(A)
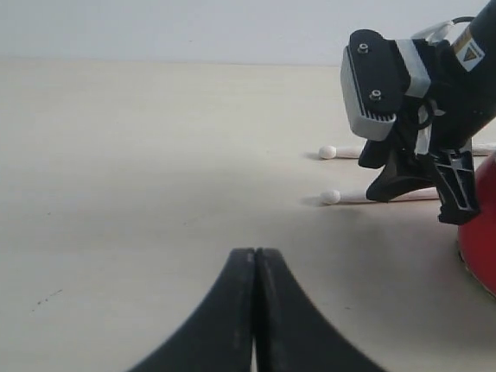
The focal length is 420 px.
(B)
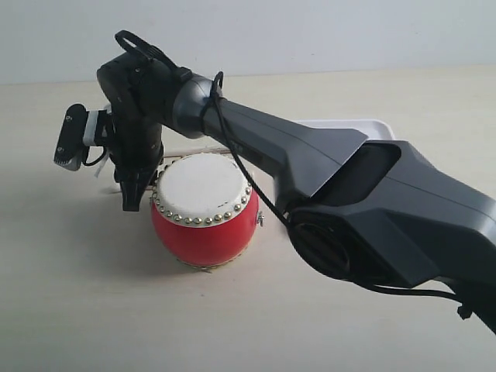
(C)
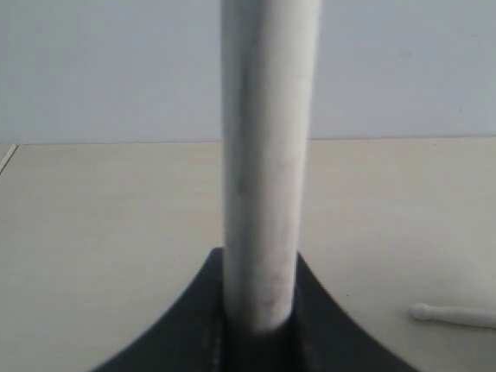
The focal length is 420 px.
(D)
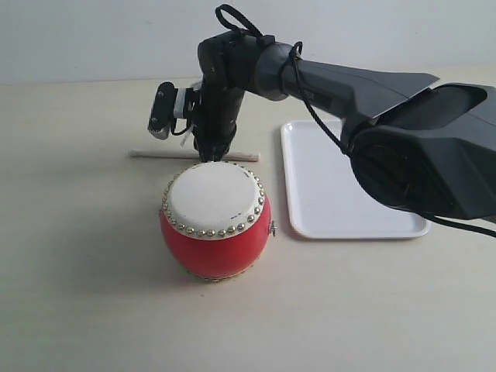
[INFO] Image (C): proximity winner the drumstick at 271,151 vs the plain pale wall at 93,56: The drumstick
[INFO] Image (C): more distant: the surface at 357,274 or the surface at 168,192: The surface at 168,192
